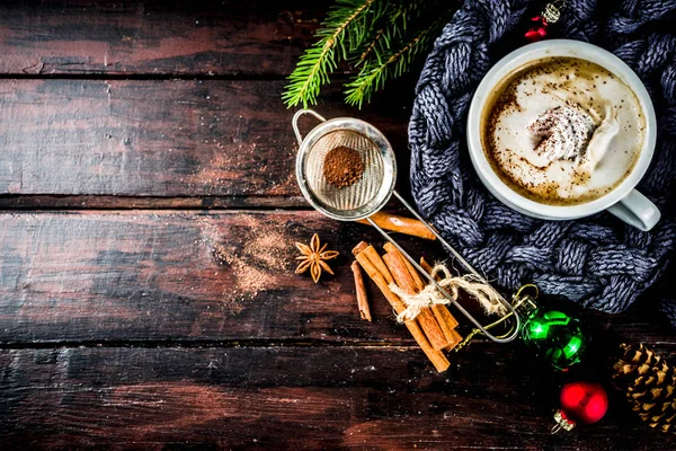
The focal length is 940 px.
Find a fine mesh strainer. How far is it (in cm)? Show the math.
Pixel: (366, 188)
Endpoints: (294, 116), (513, 337)
Size in pixels = sqrt((513 - 294)^2 + (337 - 116)^2) = 311 px
Real size ≈ 18.3 cm
Distance from the camera = focal length * real size / size in pixels = 940 * 18.3 / 311 = 55.3 cm
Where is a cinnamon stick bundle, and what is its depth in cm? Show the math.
Pixel: (398, 304)
Endpoints: (356, 246), (444, 370)
Size in pixels = sqrt((444 - 356)^2 + (370 - 246)^2) = 152 px
Real size ≈ 9.0 cm
Distance from the camera = focal length * real size / size in pixels = 940 * 9.0 / 152 = 55.7 cm
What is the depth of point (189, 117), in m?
0.566
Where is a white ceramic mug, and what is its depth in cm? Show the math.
Pixel: (612, 200)
Endpoints: (497, 64), (652, 227)
Size in pixels = sqrt((652 - 497)^2 + (227 - 64)^2) = 225 px
Real size ≈ 12.3 cm
Distance from the camera = focal length * real size / size in pixels = 940 * 12.3 / 225 = 51.4 cm
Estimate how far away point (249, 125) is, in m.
0.566
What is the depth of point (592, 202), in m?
0.510
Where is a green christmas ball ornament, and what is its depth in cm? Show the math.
Pixel: (542, 330)
Endpoints: (505, 315), (585, 347)
Size in pixels = sqrt((585 - 505)^2 + (347 - 315)^2) = 86 px
Real size ≈ 4.9 cm
Distance from the camera = focal length * real size / size in pixels = 940 * 4.9 / 86 = 53.6 cm
